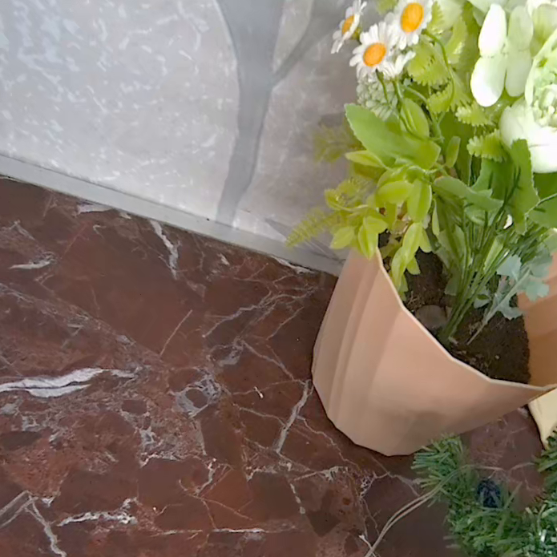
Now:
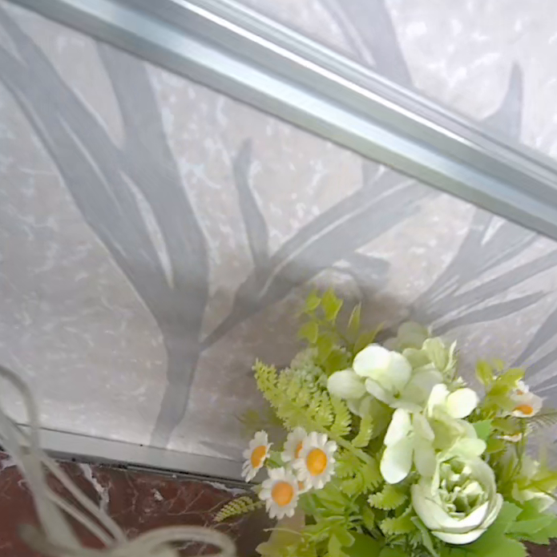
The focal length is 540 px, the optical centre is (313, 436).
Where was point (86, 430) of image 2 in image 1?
[156, 196]
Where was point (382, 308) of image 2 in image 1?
hidden
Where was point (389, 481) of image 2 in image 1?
[479, 101]
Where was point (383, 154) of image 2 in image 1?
out of view
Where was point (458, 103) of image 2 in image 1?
out of view
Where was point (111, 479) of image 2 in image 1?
[180, 238]
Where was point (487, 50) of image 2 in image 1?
out of view
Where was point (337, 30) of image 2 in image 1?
out of view
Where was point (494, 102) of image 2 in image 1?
out of view
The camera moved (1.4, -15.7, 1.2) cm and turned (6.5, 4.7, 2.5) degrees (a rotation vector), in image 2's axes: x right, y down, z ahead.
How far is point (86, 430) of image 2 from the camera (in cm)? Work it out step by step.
In image 1: (156, 196)
Lens distortion: small, but non-square pixels can throw off triangulation
Depth by eye ≈ 55.8 cm
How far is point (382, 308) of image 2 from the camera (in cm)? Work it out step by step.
In image 1: hidden, so can't triangulate
Depth by eye ≈ 45.6 cm
